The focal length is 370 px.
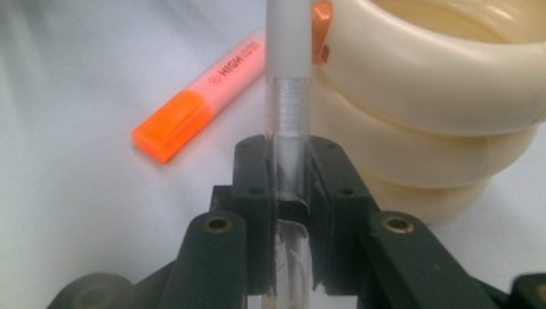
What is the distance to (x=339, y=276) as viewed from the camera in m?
0.072

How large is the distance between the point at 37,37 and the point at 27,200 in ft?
0.447

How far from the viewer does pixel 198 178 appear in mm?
186

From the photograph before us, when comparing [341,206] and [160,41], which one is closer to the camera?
[341,206]

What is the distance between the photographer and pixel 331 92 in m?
0.137

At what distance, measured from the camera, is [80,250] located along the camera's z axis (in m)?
0.159

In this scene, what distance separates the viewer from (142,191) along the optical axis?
0.179 meters

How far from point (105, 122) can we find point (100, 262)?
0.084 m

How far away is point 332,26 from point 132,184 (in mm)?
124

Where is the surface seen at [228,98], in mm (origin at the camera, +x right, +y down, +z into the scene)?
(-26, -33, 212)

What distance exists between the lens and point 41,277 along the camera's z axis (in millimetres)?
150

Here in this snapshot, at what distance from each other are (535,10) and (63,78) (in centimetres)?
24.7

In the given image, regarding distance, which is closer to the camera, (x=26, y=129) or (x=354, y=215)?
(x=354, y=215)

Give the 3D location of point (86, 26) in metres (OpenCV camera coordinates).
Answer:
(-0.137, -0.094, 0.257)

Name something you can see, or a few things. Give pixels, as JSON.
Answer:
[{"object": "clear-barrelled pen", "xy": [287, 49]}]

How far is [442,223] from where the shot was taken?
0.182 m

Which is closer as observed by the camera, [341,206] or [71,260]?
[341,206]

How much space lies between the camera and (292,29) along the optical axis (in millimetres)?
86
